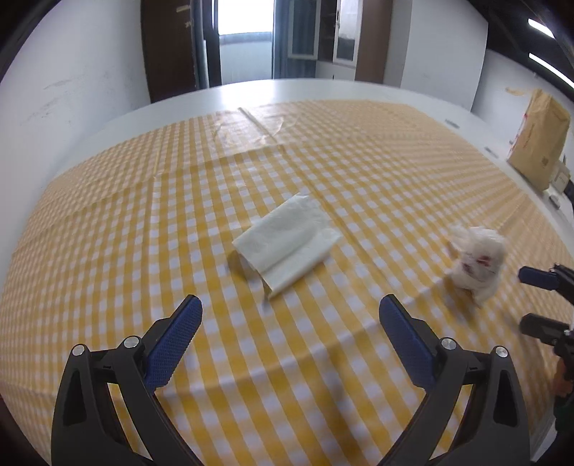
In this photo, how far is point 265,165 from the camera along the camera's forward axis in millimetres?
289

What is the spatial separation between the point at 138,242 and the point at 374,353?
0.24 meters

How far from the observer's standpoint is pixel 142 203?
0.780 ft

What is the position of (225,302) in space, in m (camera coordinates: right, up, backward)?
(-0.050, -0.050, -0.163)

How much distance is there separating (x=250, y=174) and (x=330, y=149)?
0.14 m

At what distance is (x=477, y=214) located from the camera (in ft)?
0.81

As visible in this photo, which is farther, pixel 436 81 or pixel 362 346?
pixel 436 81

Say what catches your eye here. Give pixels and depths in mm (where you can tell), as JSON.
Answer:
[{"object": "brown paper bag", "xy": [540, 138]}, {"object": "folded white paper napkin", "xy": [287, 240], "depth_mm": 176}, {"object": "table", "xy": [323, 88], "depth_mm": 663}, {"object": "yellow-and-white checked cloth", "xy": [143, 222], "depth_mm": 216}]

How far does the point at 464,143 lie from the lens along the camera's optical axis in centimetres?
46.4

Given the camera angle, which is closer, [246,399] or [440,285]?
[246,399]

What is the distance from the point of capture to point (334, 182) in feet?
0.88

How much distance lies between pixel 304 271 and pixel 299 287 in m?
0.01

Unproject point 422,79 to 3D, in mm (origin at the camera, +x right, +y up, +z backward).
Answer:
(1440, 1725, -1619)

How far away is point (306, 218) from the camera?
18.5 centimetres

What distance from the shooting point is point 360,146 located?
34.2 cm

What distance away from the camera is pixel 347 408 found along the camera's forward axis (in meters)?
0.11

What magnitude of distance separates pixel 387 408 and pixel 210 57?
3346 millimetres

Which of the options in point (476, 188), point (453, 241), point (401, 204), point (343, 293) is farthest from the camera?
point (476, 188)
